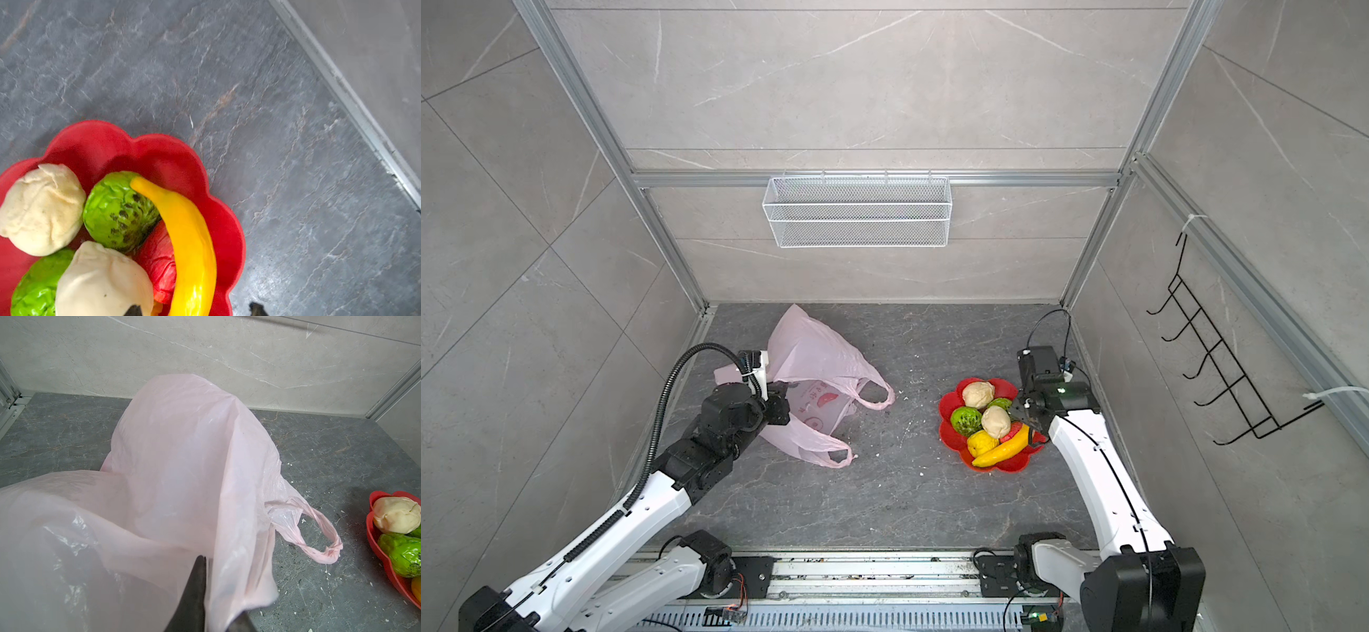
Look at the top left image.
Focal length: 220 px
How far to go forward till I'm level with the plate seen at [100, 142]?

0.159 metres

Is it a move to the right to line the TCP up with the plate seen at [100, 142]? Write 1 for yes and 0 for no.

0

